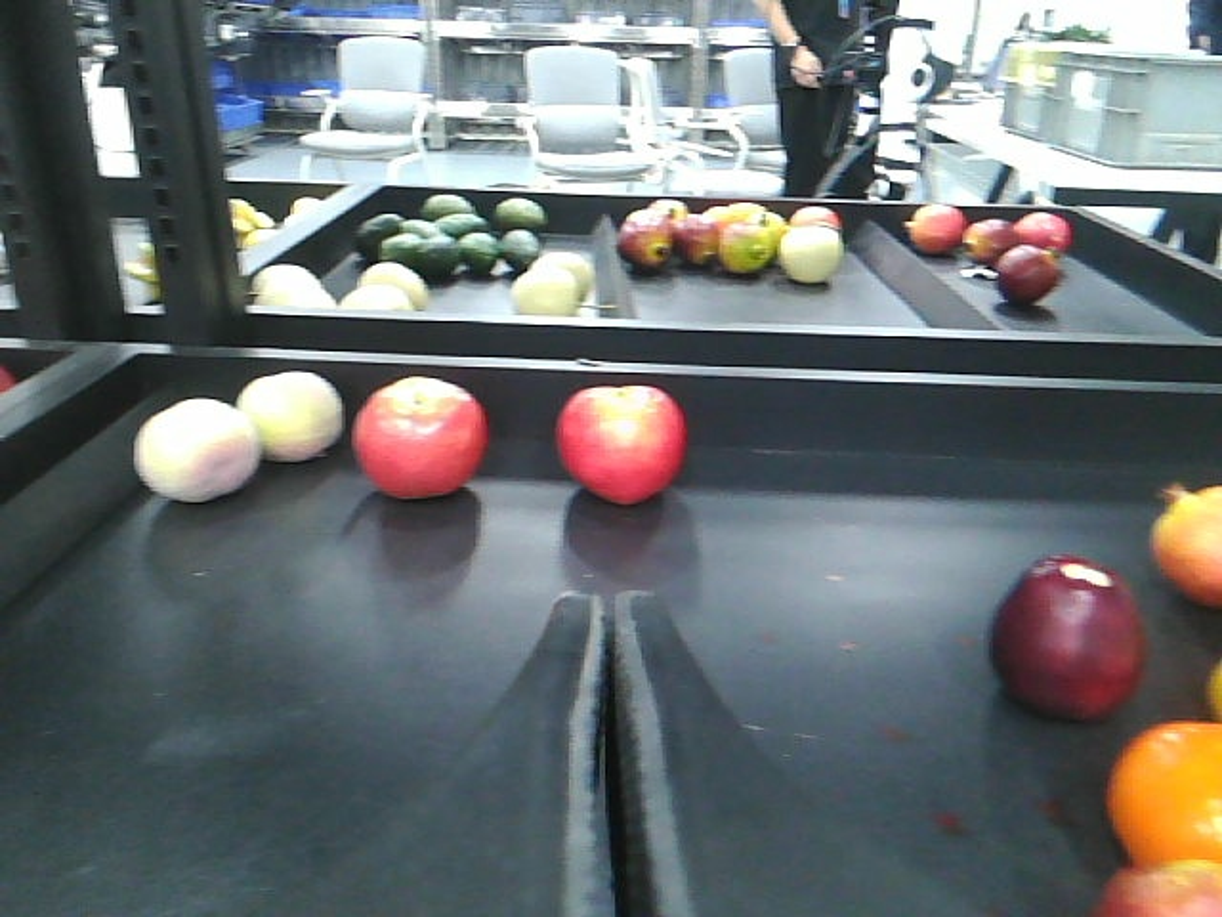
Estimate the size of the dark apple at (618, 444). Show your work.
Real size ≈ 9.9 cm
Edges: (556, 444), (684, 444)
Size in the image = 684 - 556 = 128 px
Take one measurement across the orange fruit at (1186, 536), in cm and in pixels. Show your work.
Real size ≈ 6.9 cm
Edges: (1186, 491), (1186, 595)
Size in the image = 595 - 491 = 104 px
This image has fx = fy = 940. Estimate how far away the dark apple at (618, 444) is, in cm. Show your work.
Distance = focal length * real size / size in the image = 940 * 9.9 / 128 = 72.7 cm
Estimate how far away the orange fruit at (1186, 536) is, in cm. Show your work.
Distance = focal length * real size / size in the image = 940 * 6.9 / 104 = 62.4 cm
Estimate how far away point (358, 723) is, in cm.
50.9
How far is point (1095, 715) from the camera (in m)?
0.506
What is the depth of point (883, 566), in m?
0.667
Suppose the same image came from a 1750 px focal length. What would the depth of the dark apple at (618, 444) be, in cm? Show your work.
Distance = focal length * real size / size in the image = 1750 * 9.9 / 128 = 135.4 cm
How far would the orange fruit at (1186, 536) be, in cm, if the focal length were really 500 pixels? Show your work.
Distance = focal length * real size / size in the image = 500 * 6.9 / 104 = 33.2 cm
